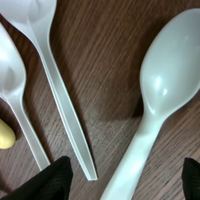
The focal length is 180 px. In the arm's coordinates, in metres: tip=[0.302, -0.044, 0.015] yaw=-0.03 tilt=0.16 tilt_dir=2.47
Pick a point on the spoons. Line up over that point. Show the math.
Spoons: pixel (175, 72)
Spot straight below the gripper: (130, 145)
Gap right in the picture ≈ 0.024 m
Gap up in the picture ≈ 0.047 m
Picture right, in the arm's axes = (cos(yaw), sin(yaw)) = (cos(-0.03), sin(-0.03)) = (1.000, -0.030)
Picture up, in the arm's axes = (-sin(yaw), cos(yaw)) = (0.030, 1.000)
Move = gap right × picture right + gap up × picture up = 0.024 × (1.000, -0.030) + 0.047 × (0.030, 1.000) = (0.025, 0.046) m
New position = tip + move = (0.302, -0.044) + (0.025, 0.046) = (0.327, 0.002) m
Distance to move = √(0.025² + 0.046²) = 0.052 m
Lined up already (within 0.02 m)? 0.052 ≥ 0.02, so no
